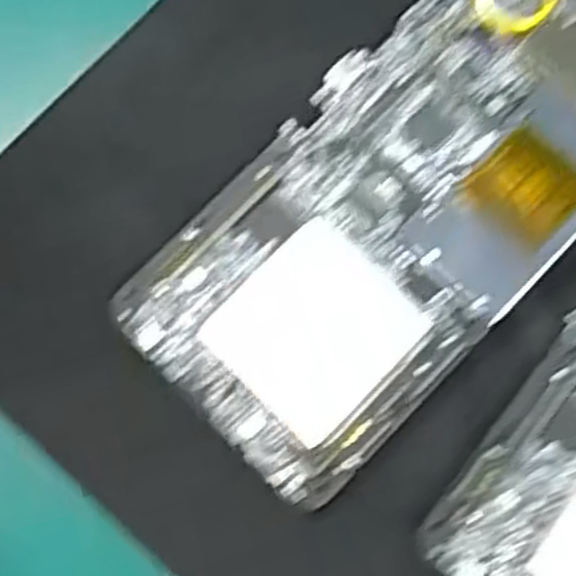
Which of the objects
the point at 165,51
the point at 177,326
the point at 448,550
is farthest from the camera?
the point at 165,51

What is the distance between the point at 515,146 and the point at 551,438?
7.1cm

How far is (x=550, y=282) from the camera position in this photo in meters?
0.213

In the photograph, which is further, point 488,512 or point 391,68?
point 391,68

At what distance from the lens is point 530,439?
204mm

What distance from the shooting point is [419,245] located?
0.709 feet

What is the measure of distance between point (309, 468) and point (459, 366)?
42mm

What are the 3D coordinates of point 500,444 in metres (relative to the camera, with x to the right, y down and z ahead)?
(0.049, 0.036, 0.205)

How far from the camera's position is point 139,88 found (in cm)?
24.6

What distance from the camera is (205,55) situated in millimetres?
242

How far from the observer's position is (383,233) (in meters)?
0.220

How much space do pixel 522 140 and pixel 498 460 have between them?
0.078 metres

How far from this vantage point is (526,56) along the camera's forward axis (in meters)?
0.226

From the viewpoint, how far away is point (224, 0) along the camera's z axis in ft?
0.807

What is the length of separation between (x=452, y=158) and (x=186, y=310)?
0.076m

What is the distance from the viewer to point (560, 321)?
0.693ft

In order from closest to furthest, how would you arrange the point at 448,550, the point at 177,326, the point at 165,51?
the point at 448,550 → the point at 177,326 → the point at 165,51

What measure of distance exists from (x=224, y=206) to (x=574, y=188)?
0.086 metres

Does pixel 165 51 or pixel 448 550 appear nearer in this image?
pixel 448 550

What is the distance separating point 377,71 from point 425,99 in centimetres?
1.5

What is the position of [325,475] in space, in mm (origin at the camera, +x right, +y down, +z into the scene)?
(9, 43, 209)

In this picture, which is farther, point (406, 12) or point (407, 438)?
point (406, 12)

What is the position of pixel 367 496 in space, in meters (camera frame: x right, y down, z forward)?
(0.018, 0.048, 0.208)
